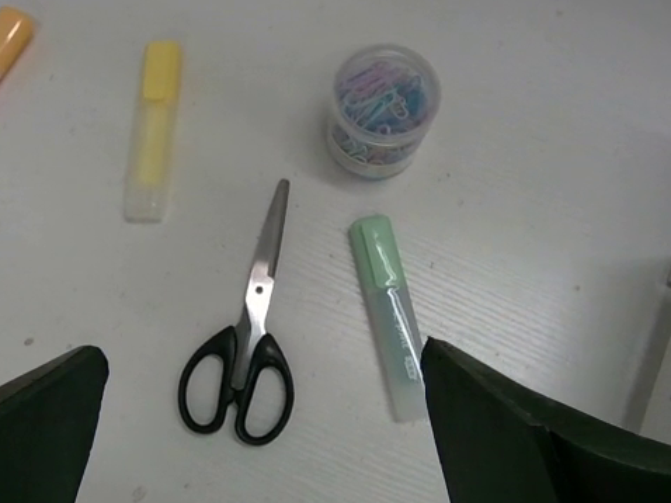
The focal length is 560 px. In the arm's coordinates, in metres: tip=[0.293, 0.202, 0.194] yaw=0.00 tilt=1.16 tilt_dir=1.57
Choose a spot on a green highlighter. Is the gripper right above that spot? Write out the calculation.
Green highlighter: pixel (378, 259)
Going straight down, the gripper lands at: (276, 403)
Gap right in the picture ≈ 0.058 m
Gap up in the picture ≈ 0.078 m
Picture right, in the arm's axes = (cos(yaw), sin(yaw)) = (cos(0.00), sin(0.00)) = (1.000, 0.000)
Picture up, in the arm's axes = (-sin(yaw), cos(yaw)) = (0.000, 1.000)
Move = gap right × picture right + gap up × picture up = 0.058 × (1.000, 0.000) + 0.078 × (0.000, 1.000) = (0.058, 0.078) m
Target = tip + move = (0.293, 0.202) + (0.058, 0.078) = (0.351, 0.280) m
Length of the move = √(0.058² + 0.078²) = 0.097 m
Lined up (within 0.02 m)? 0.097 ≥ 0.02, so no
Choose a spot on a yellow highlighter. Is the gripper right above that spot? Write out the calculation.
Yellow highlighter: pixel (146, 191)
Going straight down, the gripper lands at: (276, 403)
Gap right in the picture ≈ -0.077 m
Gap up in the picture ≈ 0.125 m
Picture right, in the arm's axes = (cos(yaw), sin(yaw)) = (cos(0.00), sin(0.00)) = (1.000, 0.000)
Picture up, in the arm's axes = (-sin(yaw), cos(yaw)) = (0.000, 1.000)
Move = gap right × picture right + gap up × picture up = -0.077 × (1.000, 0.000) + 0.125 × (0.000, 1.000) = (-0.077, 0.125) m
Target = tip + move = (0.293, 0.202) + (-0.077, 0.125) = (0.216, 0.327) m
Length of the move = √((-0.077)² + 0.125²) = 0.147 m
Lined up (within 0.02 m)? 0.147 ≥ 0.02, so no
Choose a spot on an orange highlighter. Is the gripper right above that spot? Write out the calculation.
Orange highlighter: pixel (6, 37)
Going straight down, the gripper lands at: (276, 403)
Gap right in the picture ≈ -0.169 m
Gap up in the picture ≈ 0.227 m
Picture right, in the arm's axes = (cos(yaw), sin(yaw)) = (cos(0.00), sin(0.00)) = (1.000, 0.000)
Picture up, in the arm's axes = (-sin(yaw), cos(yaw)) = (0.000, 1.000)
Move = gap right × picture right + gap up × picture up = -0.169 × (1.000, 0.000) + 0.227 × (0.000, 1.000) = (-0.169, 0.227) m
Target = tip + move = (0.293, 0.202) + (-0.169, 0.227) = (0.124, 0.429) m
Length of the move = √((-0.169)² + 0.227²) = 0.283 m
Lined up (within 0.02 m)? 0.283 ≥ 0.02, so no
